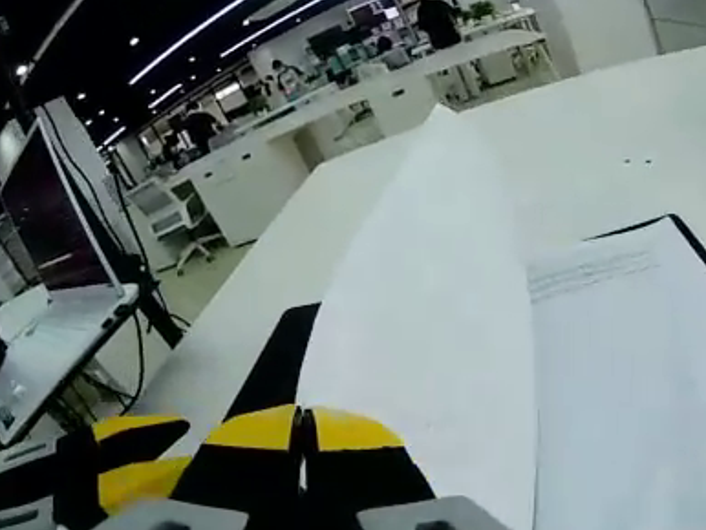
How far from the camera would you say the surface at (240, 176) is?

Close to 2.58 metres.

The surface at (483, 116) is how far from the camera?

The depth is 0.85 metres.

What's the camera-distance offset of the surface at (474, 44) beyond the surface at (277, 426)?

By about 2.39 metres.

In this picture, how far from the camera is the surface at (181, 178)?

Approximately 2.89 metres.

Between the surface at (474, 44) and the surface at (483, 116), what's the distance?

The distance is about 2.18 metres.

Is the separation between the surface at (169, 132) and the camera under 2 metres? Write 1 for yes and 0 for no.

0

